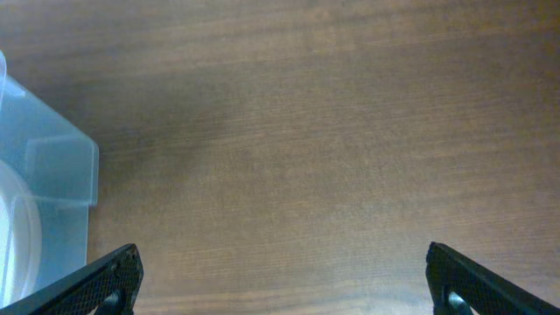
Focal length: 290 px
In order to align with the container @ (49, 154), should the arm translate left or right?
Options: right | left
left

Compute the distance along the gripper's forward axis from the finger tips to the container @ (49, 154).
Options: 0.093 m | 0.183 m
0.183 m

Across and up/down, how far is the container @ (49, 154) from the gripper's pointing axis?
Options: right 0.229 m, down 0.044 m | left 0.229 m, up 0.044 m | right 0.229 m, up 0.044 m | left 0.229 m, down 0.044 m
left 0.229 m, down 0.044 m

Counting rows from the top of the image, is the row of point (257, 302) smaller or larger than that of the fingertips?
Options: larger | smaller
larger

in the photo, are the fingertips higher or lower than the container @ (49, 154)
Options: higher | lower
lower

